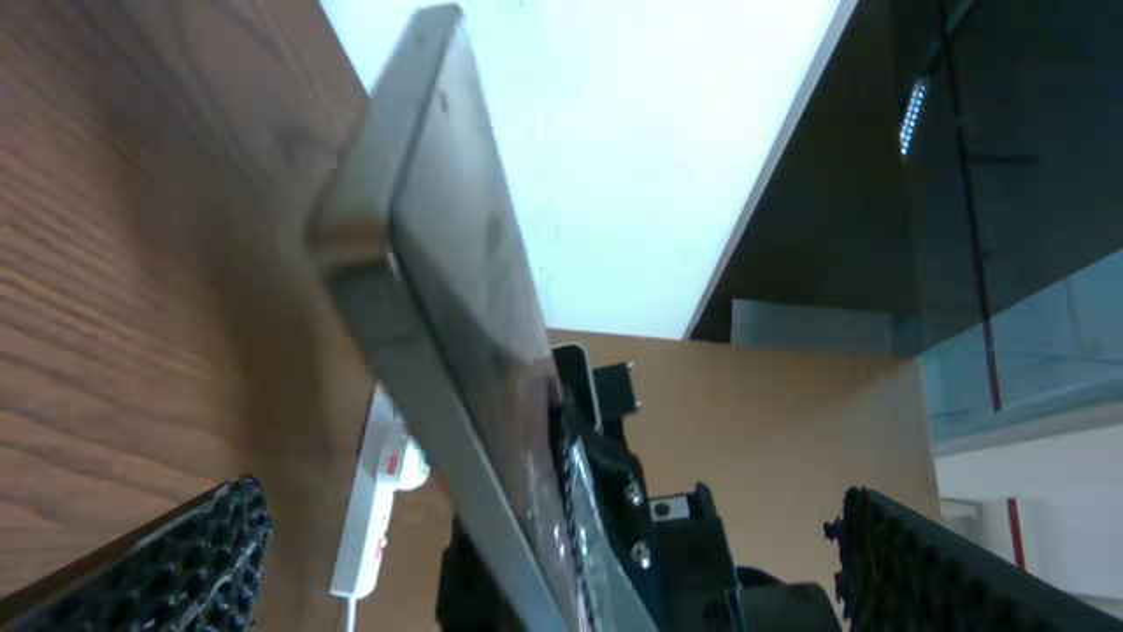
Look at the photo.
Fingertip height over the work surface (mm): 226
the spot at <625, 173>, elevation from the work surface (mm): 235
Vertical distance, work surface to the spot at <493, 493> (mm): 217
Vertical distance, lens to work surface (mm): 229
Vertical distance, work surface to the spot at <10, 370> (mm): 0
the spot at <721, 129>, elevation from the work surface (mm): 314
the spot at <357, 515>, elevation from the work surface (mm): 18
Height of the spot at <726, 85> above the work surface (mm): 305
